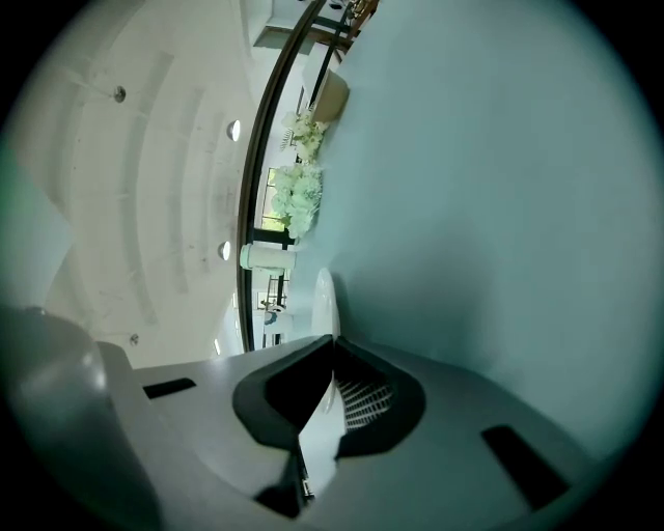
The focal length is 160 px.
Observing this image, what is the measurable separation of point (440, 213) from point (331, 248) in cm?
15.2

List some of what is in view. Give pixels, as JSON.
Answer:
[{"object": "plate", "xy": [324, 302]}]

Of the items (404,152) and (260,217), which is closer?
(404,152)

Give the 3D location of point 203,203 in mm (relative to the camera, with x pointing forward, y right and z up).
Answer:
(3743, -3851, 1682)

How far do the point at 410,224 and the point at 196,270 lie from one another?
565.9 centimetres

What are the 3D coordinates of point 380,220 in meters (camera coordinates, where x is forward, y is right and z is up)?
(0.115, 0.036, 0.030)

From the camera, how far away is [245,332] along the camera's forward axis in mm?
853

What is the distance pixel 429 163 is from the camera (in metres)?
0.073

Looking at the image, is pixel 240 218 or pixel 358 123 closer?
pixel 358 123

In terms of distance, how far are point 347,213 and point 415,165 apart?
0.097 m

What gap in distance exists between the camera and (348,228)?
0.167 meters

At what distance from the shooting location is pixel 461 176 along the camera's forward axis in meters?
0.056

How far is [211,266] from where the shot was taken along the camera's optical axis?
466.1cm

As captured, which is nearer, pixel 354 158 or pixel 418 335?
pixel 418 335

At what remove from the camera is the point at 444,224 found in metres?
0.065

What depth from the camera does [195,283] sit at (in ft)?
12.796

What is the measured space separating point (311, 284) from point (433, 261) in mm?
244

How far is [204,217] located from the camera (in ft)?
12.931
